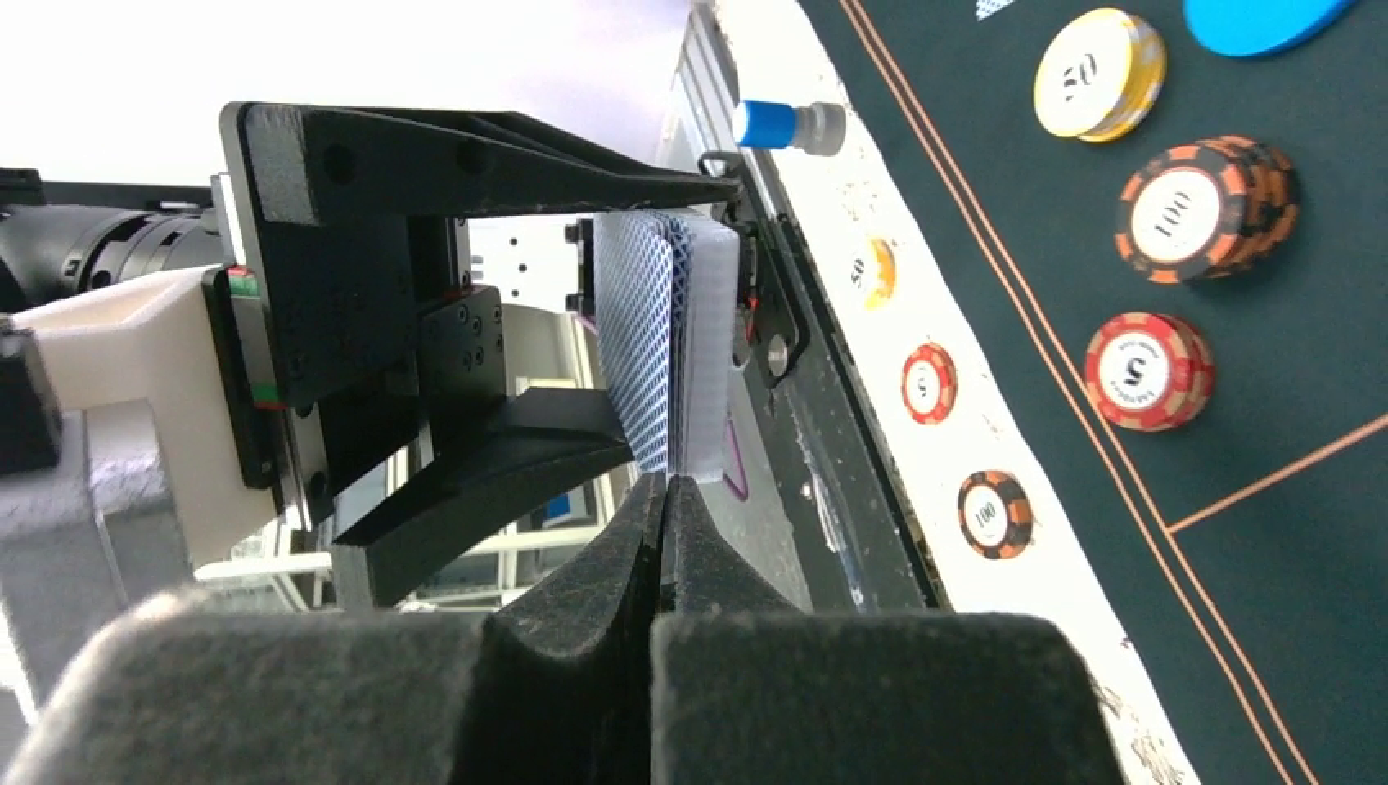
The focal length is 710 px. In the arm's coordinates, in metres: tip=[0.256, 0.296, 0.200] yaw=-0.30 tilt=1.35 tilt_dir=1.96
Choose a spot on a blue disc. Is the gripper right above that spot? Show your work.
Blue disc: at (1274, 33)
Where the gripper would land: (1268, 449)
Error right in the image ≈ 0.005 m
Error up in the image ≈ 0.119 m
Image right, in the arm's axes = (cos(yaw), sin(yaw)) = (cos(-0.30), sin(-0.30)) = (0.955, -0.296)
Image up, in the arm's axes = (-sin(yaw), cos(yaw)) = (0.296, 0.955)
Move = error right * image right + error up * image up = 0.005 * (0.955, -0.296) + 0.119 * (0.296, 0.955) = (0.040, 0.112) m
New position = tip + move = (0.256, 0.296) + (0.040, 0.112) = (0.296, 0.408) m
Length of the move = sqrt(0.040^2 + 0.112^2) = 0.119 m
Lined up (within 0.02 m)? 0.119 >= 0.02, so no
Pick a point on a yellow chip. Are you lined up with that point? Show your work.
Yellow chip: at (1090, 53)
Where the gripper would land: (1268, 449)
Error right in the image ≈ -0.046 m
Error up in the image ≈ 0.134 m
Image right, in the arm's axes = (cos(yaw), sin(yaw)) = (cos(-0.30), sin(-0.30)) = (0.955, -0.296)
Image up, in the arm's axes = (-sin(yaw), cos(yaw)) = (0.296, 0.955)
Move = error right * image right + error up * image up = -0.046 * (0.955, -0.296) + 0.134 * (0.296, 0.955) = (-0.004, 0.142) m
New position = tip + move = (0.256, 0.296) + (-0.004, 0.142) = (0.252, 0.438) m
Length of the move = sqrt((-0.004)^2 + 0.142^2) = 0.142 m
Lined up (within 0.02 m)? 0.142 >= 0.02, so no
